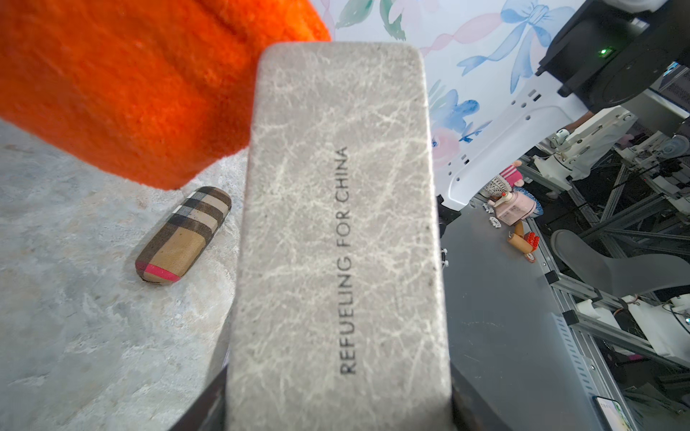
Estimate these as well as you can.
Give your best guess for how wide the plaid tan case is.
Around 2.5 inches
Please report the distance between the lens and the plaid tan case.
Around 13.0 inches
Say the depth of the cloth.
Around 3.6 inches
Taking depth into account, what's the distance between the cloth at column 130, row 93 and the plaid tan case at column 182, row 235?
Around 11.2 inches
